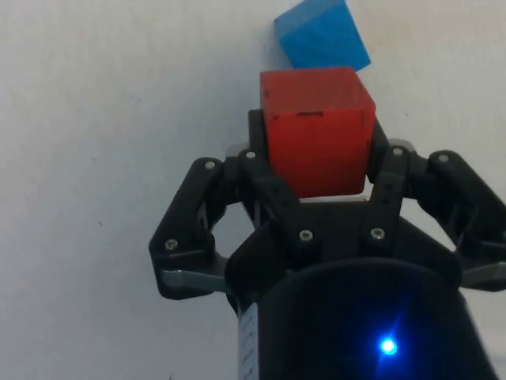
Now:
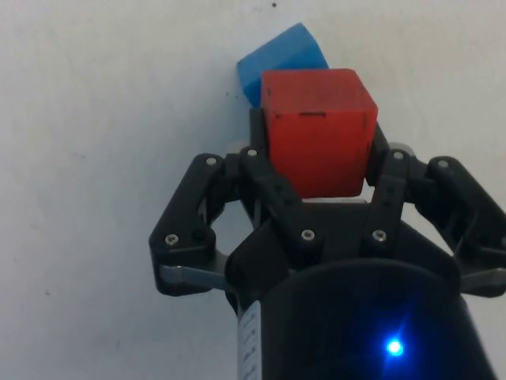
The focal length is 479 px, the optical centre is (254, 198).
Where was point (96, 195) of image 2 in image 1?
[145, 136]
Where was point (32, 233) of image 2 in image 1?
[89, 166]
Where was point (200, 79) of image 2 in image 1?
[241, 34]
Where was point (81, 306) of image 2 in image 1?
[126, 236]
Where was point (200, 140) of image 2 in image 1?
[237, 89]
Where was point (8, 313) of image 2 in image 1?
[62, 239]
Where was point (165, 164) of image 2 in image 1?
[206, 110]
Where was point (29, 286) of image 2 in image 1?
[82, 215]
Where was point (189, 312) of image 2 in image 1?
[218, 248]
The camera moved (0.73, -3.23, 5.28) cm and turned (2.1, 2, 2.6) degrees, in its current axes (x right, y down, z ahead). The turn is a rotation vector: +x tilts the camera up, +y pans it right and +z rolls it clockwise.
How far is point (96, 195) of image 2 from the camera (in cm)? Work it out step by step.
Match in image 1: (145, 136)
Lens distortion: small
With the camera's turn undone = (145, 136) rotated by (-2.1, -2, -2.6) degrees = (125, 159)
Shift in y = 159 - 195 = -36 px
Pixels from centre = 159 - 198 = -39 px
Depth = (focal length · move down - pixels from centre · move ahead) / shift = (479 · (-3.23) - (-39) · 5.28) / (-36) = (-1547.17 - (-205.92)) / (-36) = -1341.25 / (-36) = 37.3 cm
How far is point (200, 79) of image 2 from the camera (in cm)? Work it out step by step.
Match in image 1: (241, 34)
Lens distortion: small
With the camera's turn undone = (241, 34) rotated by (-2.1, -2, -2.6) degrees = (218, 54)
Shift in y = 54 - 79 = -25 px
Pixels from centre = 54 - 198 = -144 px
Depth = (focal length · move down - pixels from centre · move ahead) / shift = (479 · (-3.23) - (-144) · 5.28) / (-25) = (-1547.17 - (-760.32)) / (-25) = -786.85 / (-25) = 31.5 cm
